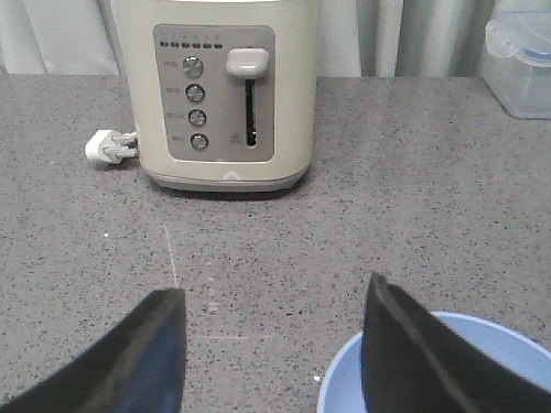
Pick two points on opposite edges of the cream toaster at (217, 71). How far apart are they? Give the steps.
Actual size ~ 14.5 cm
Endpoints: (123, 65), (317, 78)
Size in the image = sqrt((317 - 123)**2 + (78 - 65)**2) = 194 px
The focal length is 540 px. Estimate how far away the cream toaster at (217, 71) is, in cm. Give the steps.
Depth = focal length * actual size / size in the image = 540 * 14.5 / 194 = 40.4 cm
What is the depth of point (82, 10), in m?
0.628
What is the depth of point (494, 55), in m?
0.595
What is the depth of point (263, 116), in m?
0.410
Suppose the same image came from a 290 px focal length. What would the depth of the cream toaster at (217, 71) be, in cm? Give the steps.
Depth = focal length * actual size / size in the image = 290 * 14.5 / 194 = 21.7 cm
